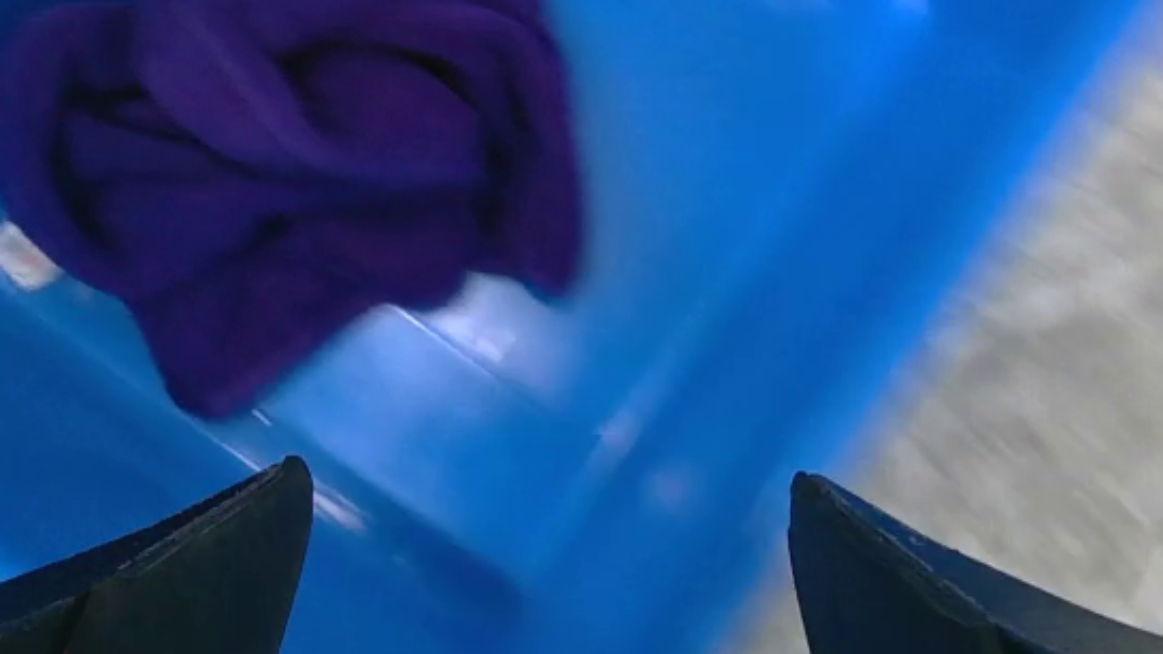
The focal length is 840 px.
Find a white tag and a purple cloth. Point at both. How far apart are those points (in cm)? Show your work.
White tag: pixel (13, 254), depth ~ 30.7 cm
Purple cloth: pixel (265, 150), depth ~ 24.7 cm
Offset across the image ~ 11.9 cm
Depth offset = 30.7 - 24.7 = 6.0 cm
Straight-line distance = sqrt(offset across the image**2 + depth offset**2) = sqrt(11.9**2 + 6.0**2) = 13.3 cm
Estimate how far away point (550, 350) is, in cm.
33.5
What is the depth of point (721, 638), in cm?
20.9
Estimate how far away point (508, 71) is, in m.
0.26
